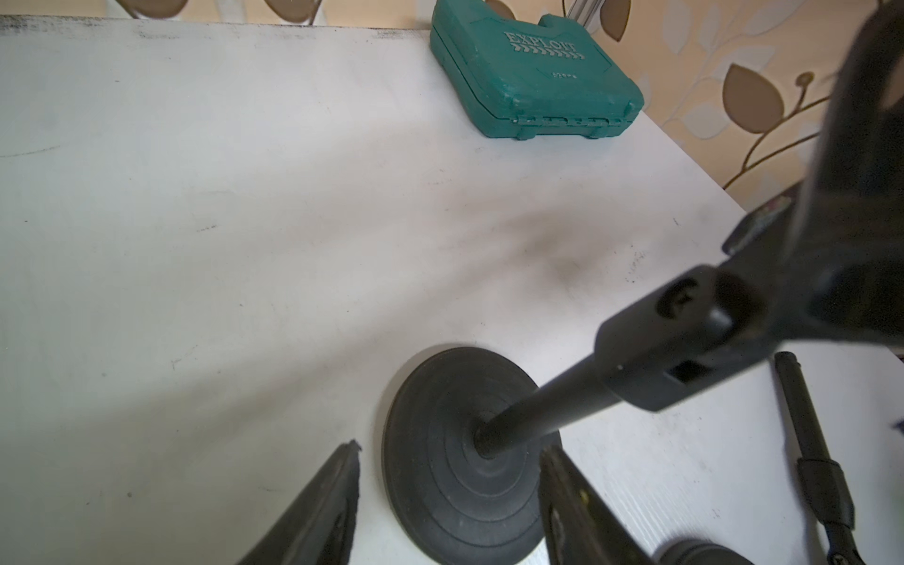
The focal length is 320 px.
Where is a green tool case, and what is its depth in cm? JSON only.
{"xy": [535, 77], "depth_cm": 34.4}
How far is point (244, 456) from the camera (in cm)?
16.0
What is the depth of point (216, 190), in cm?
22.6
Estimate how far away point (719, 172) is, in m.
0.546
